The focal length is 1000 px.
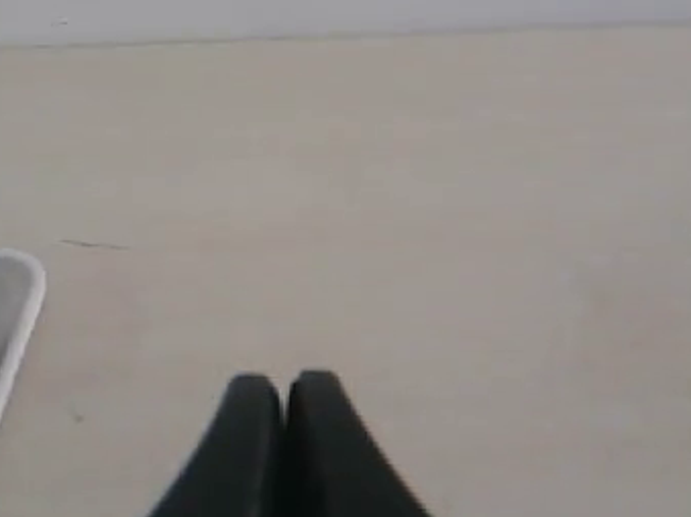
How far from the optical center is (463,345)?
423 mm

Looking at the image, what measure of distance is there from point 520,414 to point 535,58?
328 millimetres

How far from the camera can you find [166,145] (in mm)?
566

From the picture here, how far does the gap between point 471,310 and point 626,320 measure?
0.209 feet

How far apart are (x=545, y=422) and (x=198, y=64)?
374 mm

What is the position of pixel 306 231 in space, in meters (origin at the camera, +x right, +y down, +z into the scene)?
(-0.019, -0.014, 0.493)

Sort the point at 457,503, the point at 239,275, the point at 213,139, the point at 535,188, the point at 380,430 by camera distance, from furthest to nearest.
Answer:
the point at 213,139 > the point at 535,188 > the point at 239,275 > the point at 380,430 > the point at 457,503

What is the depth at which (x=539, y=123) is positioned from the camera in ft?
1.901

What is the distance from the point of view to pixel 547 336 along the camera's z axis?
42.7 centimetres

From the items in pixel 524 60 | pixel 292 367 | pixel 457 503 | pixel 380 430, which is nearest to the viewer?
pixel 457 503

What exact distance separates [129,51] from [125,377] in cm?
33.3

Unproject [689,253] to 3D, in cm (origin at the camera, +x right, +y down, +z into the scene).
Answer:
(15.7, -0.3, 47.3)

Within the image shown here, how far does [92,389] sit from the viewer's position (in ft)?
1.328

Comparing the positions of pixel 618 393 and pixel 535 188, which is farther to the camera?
pixel 535 188

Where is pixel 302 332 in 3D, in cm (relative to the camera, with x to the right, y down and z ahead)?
(-1.8, 3.2, 43.1)

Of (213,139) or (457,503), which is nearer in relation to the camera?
(457,503)

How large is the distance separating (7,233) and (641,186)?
0.322 m

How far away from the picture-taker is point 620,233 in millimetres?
486

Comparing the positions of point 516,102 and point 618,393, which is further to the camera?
point 516,102

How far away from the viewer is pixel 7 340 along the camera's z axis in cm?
42.3

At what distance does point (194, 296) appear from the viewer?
452mm

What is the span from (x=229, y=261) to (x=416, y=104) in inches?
7.37

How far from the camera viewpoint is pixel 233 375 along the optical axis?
0.410 metres
